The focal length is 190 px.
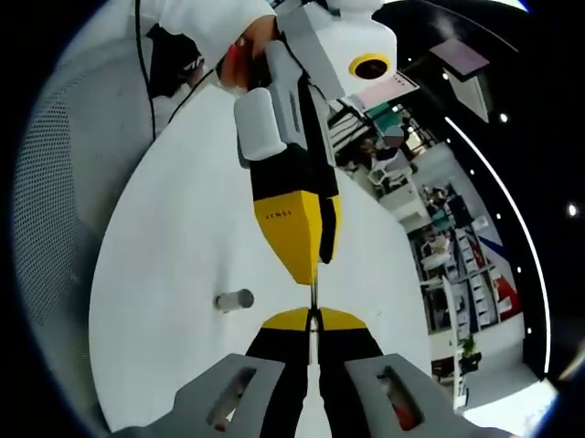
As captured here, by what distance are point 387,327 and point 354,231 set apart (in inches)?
11.67

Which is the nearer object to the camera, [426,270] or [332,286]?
[332,286]

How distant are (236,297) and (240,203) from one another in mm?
167

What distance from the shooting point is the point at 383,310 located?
478mm

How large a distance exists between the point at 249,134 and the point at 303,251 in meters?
0.062

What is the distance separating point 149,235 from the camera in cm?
17.3

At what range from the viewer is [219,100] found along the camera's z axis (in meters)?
0.362

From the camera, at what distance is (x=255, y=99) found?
0.073m

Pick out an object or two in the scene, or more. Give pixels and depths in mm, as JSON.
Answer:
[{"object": "tiny lettering", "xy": [275, 215], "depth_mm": 92}]

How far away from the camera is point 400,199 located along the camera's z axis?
311.2 centimetres

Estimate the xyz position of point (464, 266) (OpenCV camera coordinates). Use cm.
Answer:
(406.4, 109.3, 358.0)

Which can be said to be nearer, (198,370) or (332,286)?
(198,370)

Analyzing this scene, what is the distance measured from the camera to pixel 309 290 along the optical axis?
1.049 ft

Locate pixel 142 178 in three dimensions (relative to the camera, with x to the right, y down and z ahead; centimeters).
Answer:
(-21.4, -6.0, 18.5)

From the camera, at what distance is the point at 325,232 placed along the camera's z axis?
0.126 metres

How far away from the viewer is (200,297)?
191mm

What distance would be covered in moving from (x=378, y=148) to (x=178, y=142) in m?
2.306

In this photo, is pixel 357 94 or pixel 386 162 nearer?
pixel 357 94
